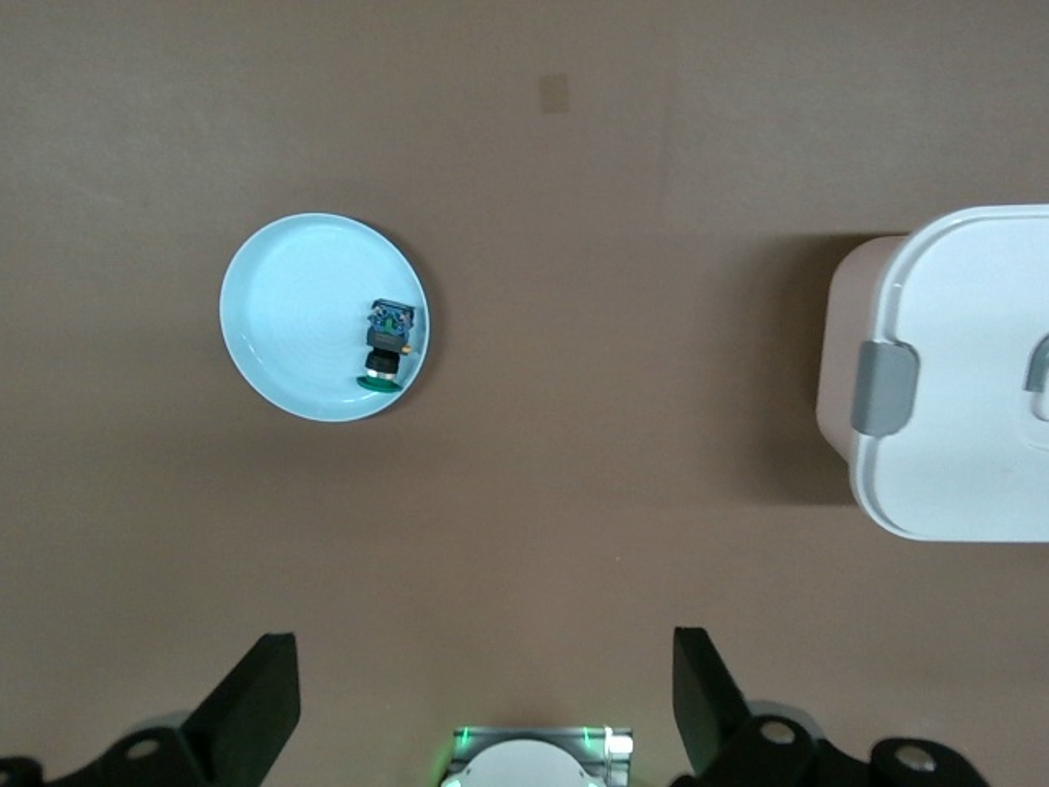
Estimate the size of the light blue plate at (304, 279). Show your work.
True size ≈ 18.1 cm
Opposite edges: (220, 317), (426, 317)
Apparent size = 426 - 220 = 206 px
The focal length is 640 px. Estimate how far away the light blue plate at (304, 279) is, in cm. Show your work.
Distance = focal length · true size / apparent size = 640 · 18.1 / 206 = 56.2 cm
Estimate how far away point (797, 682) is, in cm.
67.5
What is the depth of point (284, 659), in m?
0.142
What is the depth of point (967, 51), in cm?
50.4
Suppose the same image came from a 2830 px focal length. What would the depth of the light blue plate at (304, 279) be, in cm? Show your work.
Distance = focal length · true size / apparent size = 2830 · 18.1 / 206 = 248.7 cm
